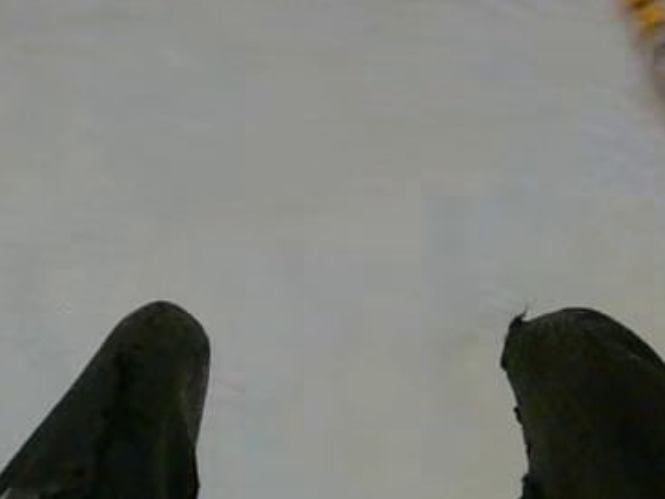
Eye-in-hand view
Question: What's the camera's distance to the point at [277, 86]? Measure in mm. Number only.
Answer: 416

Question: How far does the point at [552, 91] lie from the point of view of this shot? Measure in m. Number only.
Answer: 0.401

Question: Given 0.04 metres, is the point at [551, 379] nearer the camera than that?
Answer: No

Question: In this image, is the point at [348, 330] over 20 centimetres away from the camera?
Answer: Yes

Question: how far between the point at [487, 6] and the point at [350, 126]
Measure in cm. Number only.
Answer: 14.4

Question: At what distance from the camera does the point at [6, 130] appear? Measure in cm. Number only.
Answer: 39.2

